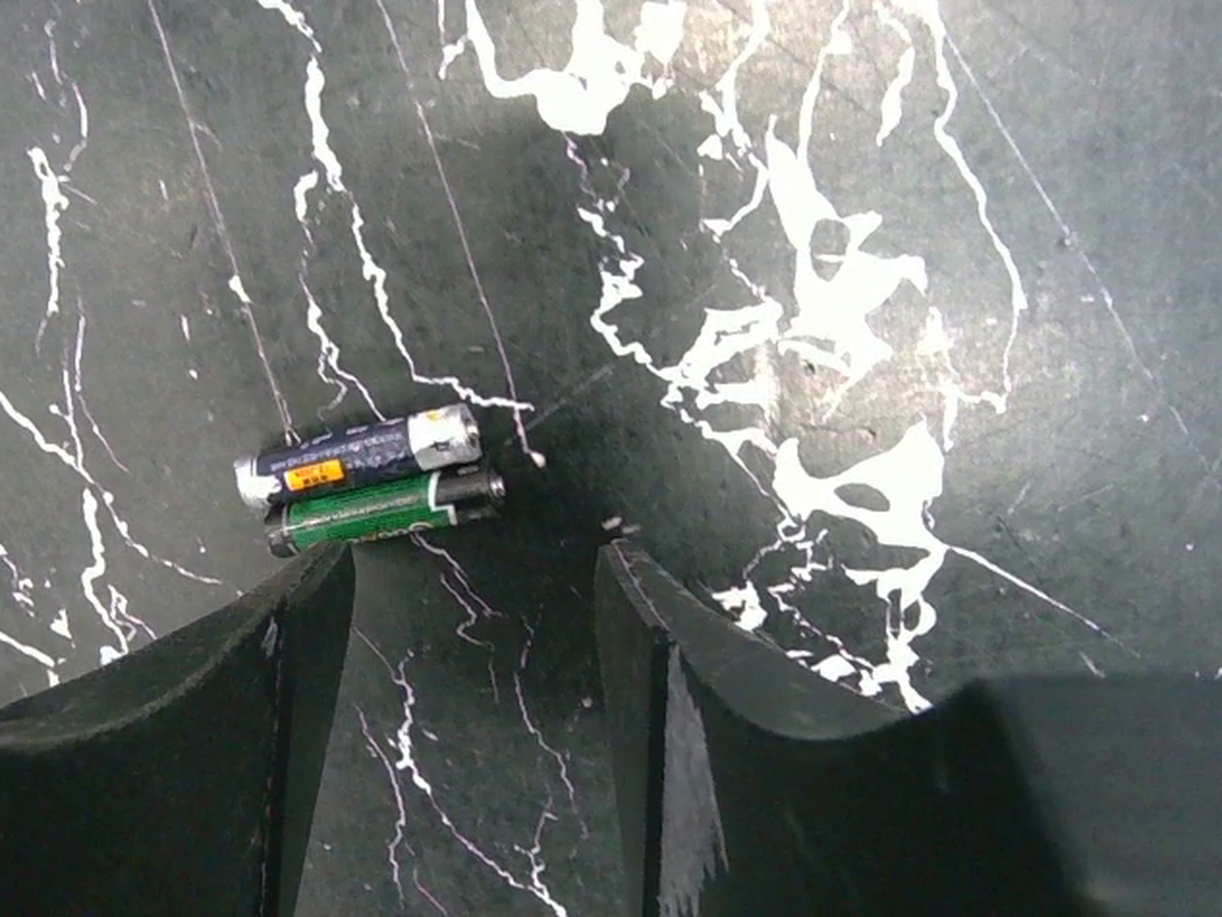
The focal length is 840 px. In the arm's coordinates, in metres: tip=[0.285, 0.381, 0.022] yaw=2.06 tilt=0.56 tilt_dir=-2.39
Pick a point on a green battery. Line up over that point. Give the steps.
Green battery: pixel (452, 497)
Going straight down, the gripper lands at: (475, 547)
Gap right in the picture ~ -0.002 m
Gap up in the picture ~ 0.013 m
Picture right, in the arm's axes = (cos(yaw), sin(yaw)) = (cos(2.06), sin(2.06)) = (-0.470, 0.883)
Picture up, in the arm's axes = (-sin(yaw), cos(yaw)) = (-0.883, -0.470)
Move = gap right * picture right + gap up * picture up = -0.002 * (-0.470, 0.883) + 0.013 * (-0.883, -0.470) = (-0.011, -0.008) m
Target = tip + move = (0.285, 0.381) + (-0.011, -0.008) = (0.274, 0.373) m
Length of the move = sqrt((-0.011)**2 + (-0.008)**2) = 0.014 m
Lined up already (within 0.02 m)? 0.014 < 0.02, so yes
